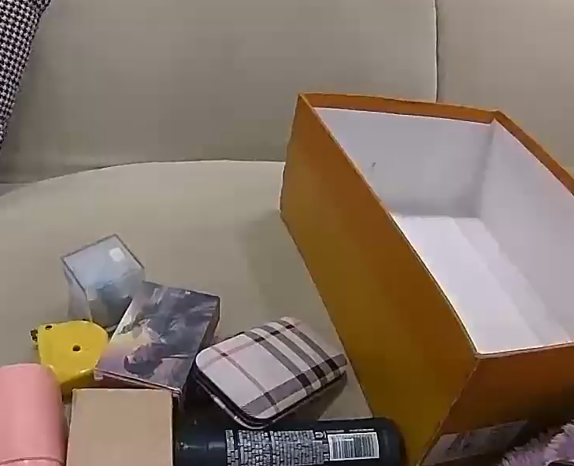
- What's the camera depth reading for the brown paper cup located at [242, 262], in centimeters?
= not in this picture
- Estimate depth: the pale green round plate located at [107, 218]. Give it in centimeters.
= not in view
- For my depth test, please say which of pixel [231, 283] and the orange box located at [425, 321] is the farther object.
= pixel [231, 283]
